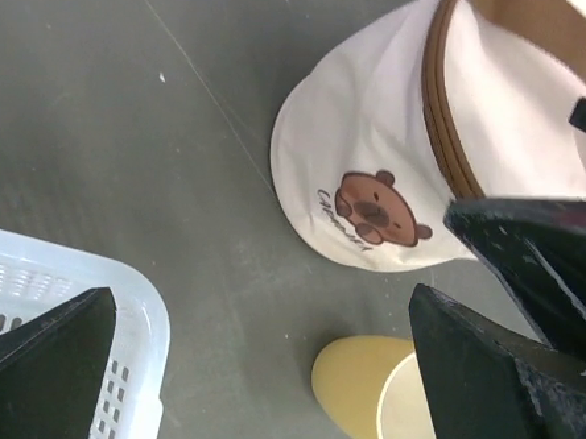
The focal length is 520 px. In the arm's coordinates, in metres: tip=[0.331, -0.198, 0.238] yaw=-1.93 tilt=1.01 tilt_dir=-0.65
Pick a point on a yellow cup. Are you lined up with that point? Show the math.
Yellow cup: pixel (375, 406)
Where the gripper would land if it went straight down: (129, 285)
Offset right in the picture ≈ 0.132 m
Offset up in the picture ≈ -0.073 m
Picture right, in the arm's axes = (cos(yaw), sin(yaw)) = (cos(-1.93), sin(-1.93)) = (-0.352, -0.936)
Picture up, in the arm's axes = (-sin(yaw), cos(yaw)) = (0.936, -0.352)
Move = offset right × picture right + offset up × picture up = 0.132 × (-0.352, -0.936) + (-0.073) × (0.936, -0.352) = (-0.115, -0.098) m
Goal = tip + move = (0.331, -0.198) + (-0.115, -0.098) = (0.216, -0.296) m
Distance to move = √((-0.115)² + (-0.098)²) = 0.151 m
Lined up (within 0.02 m)? 0.151 ≥ 0.02, so no
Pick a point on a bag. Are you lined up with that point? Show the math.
Bag: pixel (395, 141)
Where the gripper would land if it went straight down: (129, 285)
Offset right in the picture ≈ 0.109 m
Offset up in the picture ≈ 0.075 m
Picture right, in the arm's axes = (cos(yaw), sin(yaw)) = (cos(-1.93), sin(-1.93)) = (-0.352, -0.936)
Picture up, in the arm's axes = (-sin(yaw), cos(yaw)) = (0.936, -0.352)
Move = offset right × picture right + offset up × picture up = 0.109 × (-0.352, -0.936) + 0.075 × (0.936, -0.352) = (0.032, -0.128) m
Goal = tip + move = (0.331, -0.198) + (0.032, -0.128) = (0.363, -0.326) m
Distance to move = √(0.032² + (-0.128)²) = 0.132 m
Lined up (within 0.02 m)? 0.132 ≥ 0.02, so no
